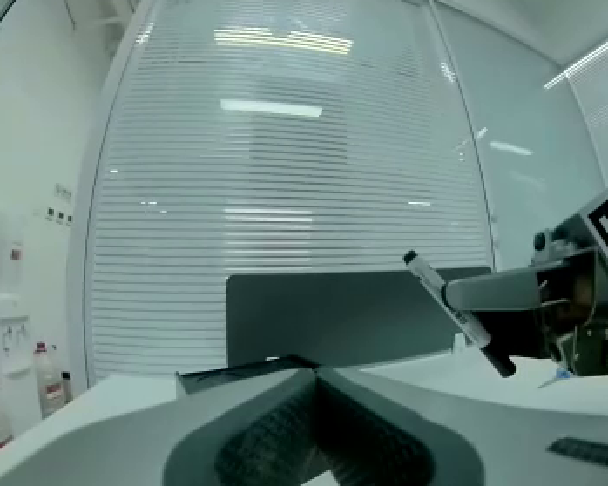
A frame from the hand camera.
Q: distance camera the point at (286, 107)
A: 70.9 centimeters
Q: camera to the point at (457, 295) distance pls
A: 19.4 centimeters
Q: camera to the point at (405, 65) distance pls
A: 83.0 centimeters
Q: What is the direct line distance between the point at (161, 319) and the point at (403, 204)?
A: 70.8 centimeters
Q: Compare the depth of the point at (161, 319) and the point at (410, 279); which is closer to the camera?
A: the point at (161, 319)
